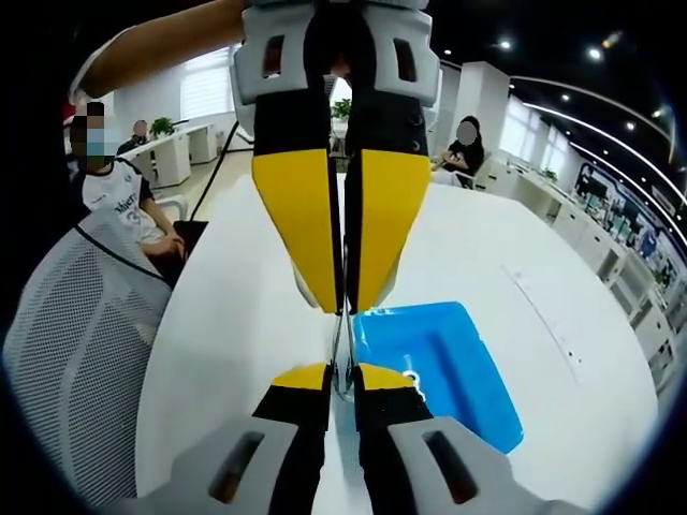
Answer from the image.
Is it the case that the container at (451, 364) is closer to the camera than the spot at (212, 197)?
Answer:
Yes.
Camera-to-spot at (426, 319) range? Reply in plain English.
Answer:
The spot at (426, 319) is at a depth of 22.2 centimetres.
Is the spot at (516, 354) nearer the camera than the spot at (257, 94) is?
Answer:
No.
